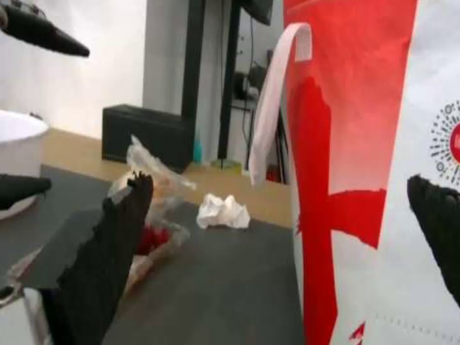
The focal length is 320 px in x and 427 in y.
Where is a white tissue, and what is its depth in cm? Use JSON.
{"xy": [227, 213], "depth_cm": 56.2}
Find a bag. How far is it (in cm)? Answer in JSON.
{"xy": [431, 77], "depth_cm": 20.8}
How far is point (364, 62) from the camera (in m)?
0.23
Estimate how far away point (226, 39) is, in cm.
145.1
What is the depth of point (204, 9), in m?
0.95
